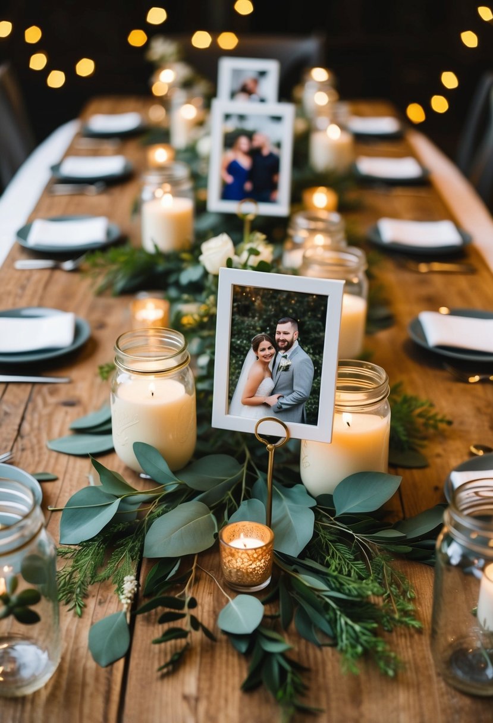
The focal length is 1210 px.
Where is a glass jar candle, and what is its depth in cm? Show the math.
Position in the image: (154, 396)
Opposite edges: (148, 328), (171, 468)
Size in the image = sqrt((171 - 148)**2 + (468 - 328)**2) = 142 px
Real size ~ 14.5 cm
Depth = focal length * real size / size in the image = 1210 * 14.5 / 142 = 123.6 cm
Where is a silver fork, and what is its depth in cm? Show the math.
Position in the image: (50, 263)
Opposite edges: (13, 264), (81, 263)
Size in the image = sqrt((81 - 13)**2 + (264 - 263)**2) = 68 px
Real size ~ 10.4 cm
Depth = focal length * real size / size in the image = 1210 * 10.4 / 68 = 185.1 cm
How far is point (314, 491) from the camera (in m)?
1.20
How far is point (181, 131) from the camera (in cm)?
254.5
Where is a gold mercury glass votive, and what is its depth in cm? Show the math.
Position in the image: (247, 555)
Opposite edges: (244, 521), (248, 591)
Size in the image = sqrt((248 - 244)**2 + (591 - 521)**2) = 70 px
Real size ~ 6.3 cm
Depth = focal length * real size / size in the image = 1210 * 6.3 / 70 = 108.9 cm
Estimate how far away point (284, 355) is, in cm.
113.3
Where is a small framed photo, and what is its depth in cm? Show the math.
Position in the image: (276, 354)
Opposite edges: (275, 274), (278, 436)
Size in the image = sqrt((278 - 275)**2 + (436 - 274)**2) = 162 px
Real size ~ 15.2 cm
Depth = focal length * real size / size in the image = 1210 * 15.2 / 162 = 113.5 cm
